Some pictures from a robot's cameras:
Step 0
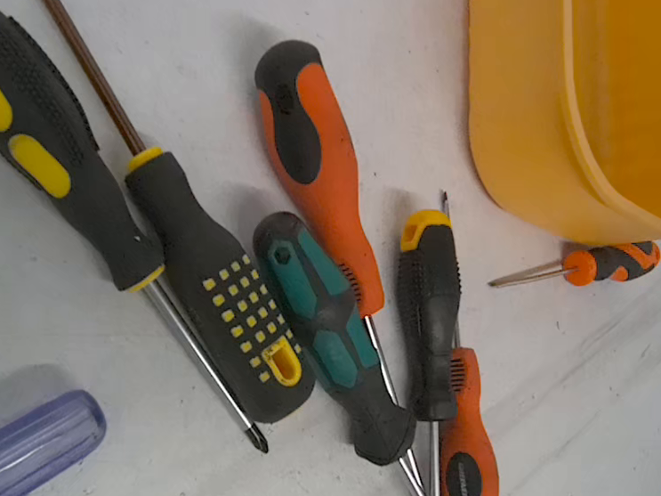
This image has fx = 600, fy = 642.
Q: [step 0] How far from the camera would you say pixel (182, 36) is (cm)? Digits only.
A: 22.6
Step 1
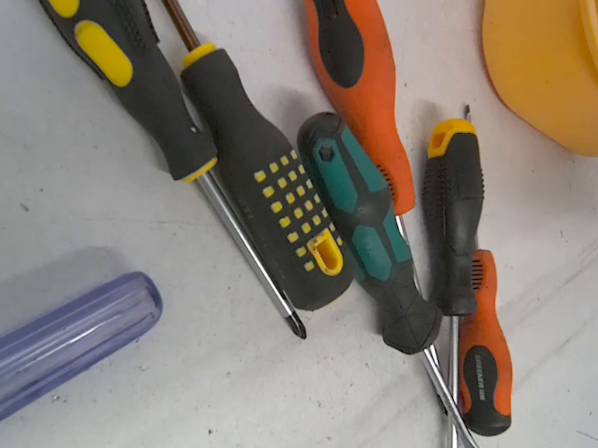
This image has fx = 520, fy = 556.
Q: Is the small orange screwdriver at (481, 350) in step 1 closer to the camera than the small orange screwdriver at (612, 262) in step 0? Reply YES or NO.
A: YES.
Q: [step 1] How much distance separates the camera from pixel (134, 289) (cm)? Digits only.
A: 15.5
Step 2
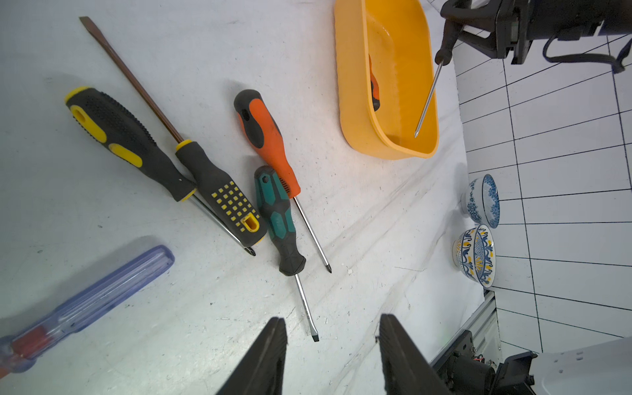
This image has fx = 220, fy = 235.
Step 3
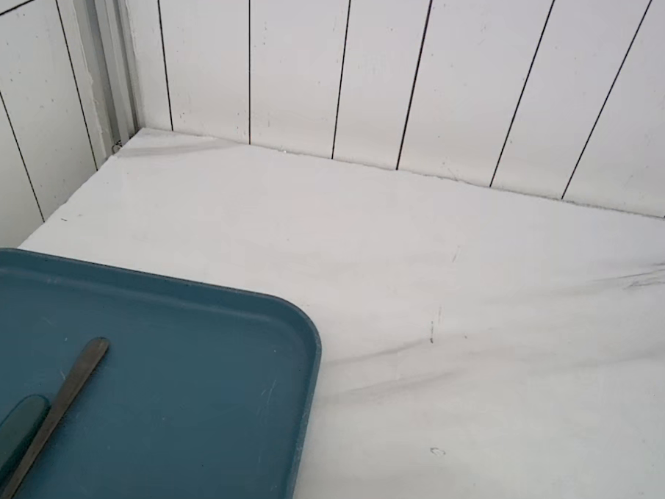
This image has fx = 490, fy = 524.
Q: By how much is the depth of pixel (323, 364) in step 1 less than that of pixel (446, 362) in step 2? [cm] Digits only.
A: 19.1
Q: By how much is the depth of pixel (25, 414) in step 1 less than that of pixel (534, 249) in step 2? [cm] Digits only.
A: 40.1
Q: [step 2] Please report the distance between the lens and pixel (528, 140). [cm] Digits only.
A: 54.2
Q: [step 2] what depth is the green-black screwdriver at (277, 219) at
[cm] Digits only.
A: 20.1
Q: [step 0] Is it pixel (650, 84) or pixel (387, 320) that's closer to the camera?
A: pixel (387, 320)
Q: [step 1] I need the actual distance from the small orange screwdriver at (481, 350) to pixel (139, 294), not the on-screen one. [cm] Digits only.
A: 16.6
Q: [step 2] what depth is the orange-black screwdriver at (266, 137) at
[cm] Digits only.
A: 20.0
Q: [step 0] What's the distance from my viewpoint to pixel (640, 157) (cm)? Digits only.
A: 40.9
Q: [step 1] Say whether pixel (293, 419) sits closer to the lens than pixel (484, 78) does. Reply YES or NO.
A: YES.
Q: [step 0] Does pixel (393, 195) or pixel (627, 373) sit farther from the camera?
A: pixel (627, 373)
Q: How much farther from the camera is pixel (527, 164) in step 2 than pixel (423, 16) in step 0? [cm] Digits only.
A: 22.4
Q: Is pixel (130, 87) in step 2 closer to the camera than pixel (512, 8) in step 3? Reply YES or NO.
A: YES.
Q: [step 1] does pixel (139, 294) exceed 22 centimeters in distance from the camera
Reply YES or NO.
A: NO.
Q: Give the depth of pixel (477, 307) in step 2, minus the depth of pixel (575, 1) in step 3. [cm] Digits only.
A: 15.9
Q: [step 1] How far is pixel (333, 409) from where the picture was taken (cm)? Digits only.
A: 21.5
